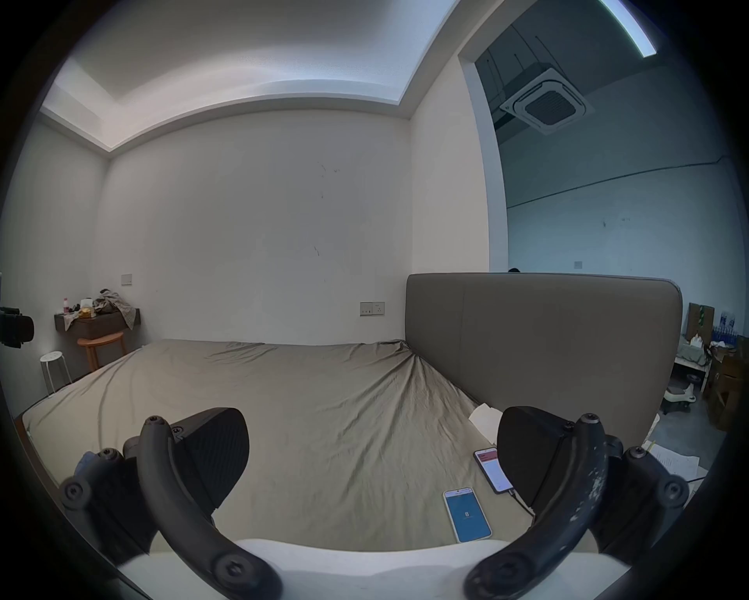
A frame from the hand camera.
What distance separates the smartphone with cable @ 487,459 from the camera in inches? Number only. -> 17.8
